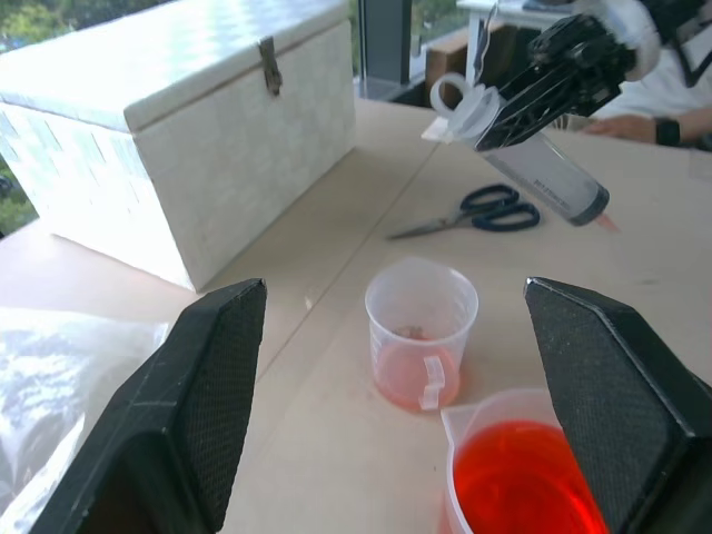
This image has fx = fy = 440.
- So how far away from us is the point at (424, 313) in this picture (mm)? Roughly is fine. Number only.
= 336
- what is distance of the point at (643, 53) to the camera
Measure in mm. Roughly is fine. Number only.
= 266
- Next, the distance between the point at (409, 274) and the point at (223, 154). Measure in mm. Roughly is fine. Number only.
= 206
